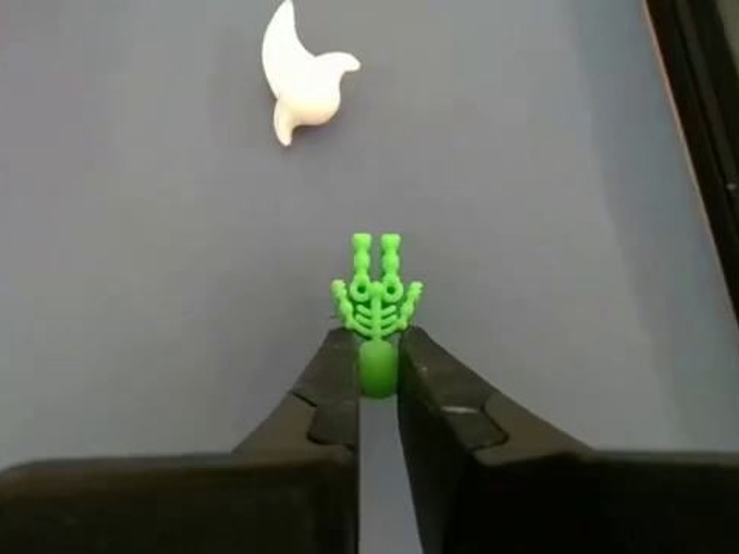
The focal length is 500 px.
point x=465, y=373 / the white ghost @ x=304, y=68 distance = 0.081 metres
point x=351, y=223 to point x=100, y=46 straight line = 0.081 metres
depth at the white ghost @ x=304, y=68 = 0.119 metres
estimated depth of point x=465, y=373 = 0.083 metres
